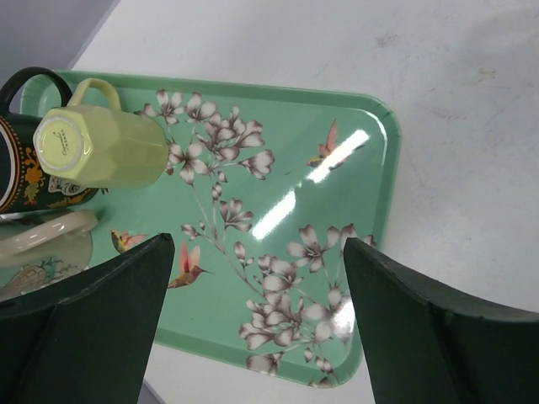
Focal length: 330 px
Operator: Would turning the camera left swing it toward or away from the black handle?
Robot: Toward
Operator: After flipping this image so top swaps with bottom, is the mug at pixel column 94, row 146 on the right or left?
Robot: Left
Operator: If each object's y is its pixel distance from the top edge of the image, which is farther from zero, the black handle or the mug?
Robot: The mug
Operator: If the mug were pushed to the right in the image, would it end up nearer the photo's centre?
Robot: Yes
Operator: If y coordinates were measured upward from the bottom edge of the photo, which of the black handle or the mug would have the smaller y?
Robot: The mug
